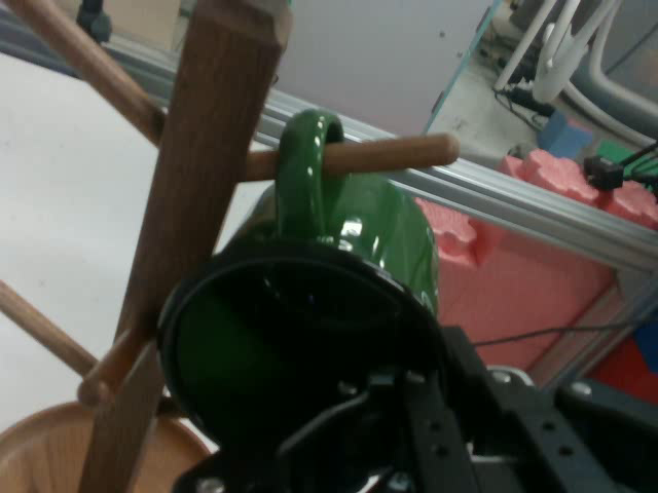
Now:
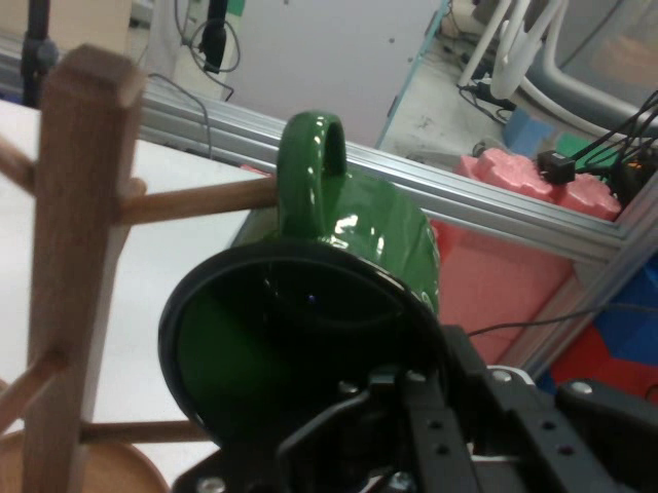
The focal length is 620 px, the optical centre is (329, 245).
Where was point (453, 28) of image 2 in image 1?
[491, 31]
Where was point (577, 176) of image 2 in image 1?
[624, 182]
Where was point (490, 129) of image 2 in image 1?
[526, 134]
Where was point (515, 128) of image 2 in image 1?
[551, 135]
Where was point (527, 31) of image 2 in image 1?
[574, 35]
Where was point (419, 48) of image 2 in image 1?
[470, 44]
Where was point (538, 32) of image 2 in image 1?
[585, 36]
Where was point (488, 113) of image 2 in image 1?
[524, 118]
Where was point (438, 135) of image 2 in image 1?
[472, 137]
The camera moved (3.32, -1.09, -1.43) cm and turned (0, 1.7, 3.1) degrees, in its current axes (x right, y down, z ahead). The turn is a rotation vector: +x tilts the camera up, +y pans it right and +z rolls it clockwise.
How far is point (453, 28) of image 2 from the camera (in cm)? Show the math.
In image 1: (491, 31)
Lens distortion: small
Without the rotation = (491, 31) rotated by (0, -1.7, -3.1) degrees = (460, 25)
Disparity in x = 460 - 453 = 7 px, too small to triangulate
Depth by eye: about 377.2 cm
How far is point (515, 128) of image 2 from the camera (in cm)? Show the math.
In image 1: (551, 135)
Lens distortion: small
Without the rotation = (551, 135) rotated by (0, -1.7, -3.1) degrees = (524, 125)
Disparity in x = 524 - 515 = 9 px, too small to triangulate
Depth by eye: about 258.9 cm
